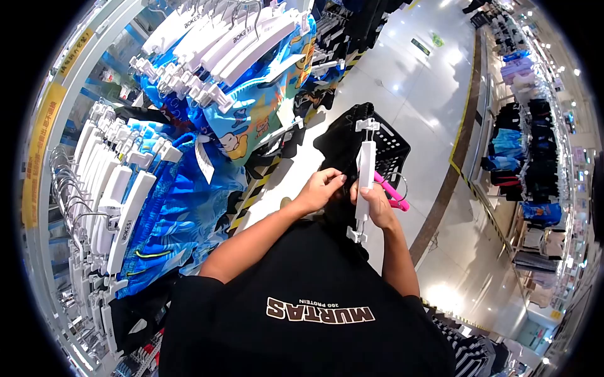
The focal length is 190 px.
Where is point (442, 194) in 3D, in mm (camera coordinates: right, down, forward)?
(1449, -74, 1827)

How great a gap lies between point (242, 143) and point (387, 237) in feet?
1.218

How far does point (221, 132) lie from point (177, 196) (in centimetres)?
14.3

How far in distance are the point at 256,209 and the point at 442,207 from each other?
1950 mm

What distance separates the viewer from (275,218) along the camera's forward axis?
0.378m

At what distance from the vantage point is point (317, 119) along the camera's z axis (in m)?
1.558

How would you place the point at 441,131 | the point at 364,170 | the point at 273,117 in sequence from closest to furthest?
the point at 364,170 → the point at 273,117 → the point at 441,131

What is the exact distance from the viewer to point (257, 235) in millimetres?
368

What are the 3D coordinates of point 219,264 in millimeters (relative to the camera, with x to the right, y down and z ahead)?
(-189, 125, 336)

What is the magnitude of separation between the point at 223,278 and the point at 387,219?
334mm

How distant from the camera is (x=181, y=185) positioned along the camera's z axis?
282 millimetres

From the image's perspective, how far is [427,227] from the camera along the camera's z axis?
5.905 ft

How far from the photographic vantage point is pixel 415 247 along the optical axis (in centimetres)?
179.1

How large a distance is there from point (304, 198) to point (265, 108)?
0.202 metres

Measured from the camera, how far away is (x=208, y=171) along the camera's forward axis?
0.301 metres

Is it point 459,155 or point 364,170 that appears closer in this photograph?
point 364,170

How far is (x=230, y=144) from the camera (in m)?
0.324

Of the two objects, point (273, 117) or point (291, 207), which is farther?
point (273, 117)

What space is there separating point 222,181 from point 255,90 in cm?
24.8

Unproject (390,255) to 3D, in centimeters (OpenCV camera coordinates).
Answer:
(17.1, 12.3, 40.0)

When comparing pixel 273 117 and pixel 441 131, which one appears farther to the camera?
pixel 441 131

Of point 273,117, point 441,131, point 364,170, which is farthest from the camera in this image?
point 441,131

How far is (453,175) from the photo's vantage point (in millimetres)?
1898
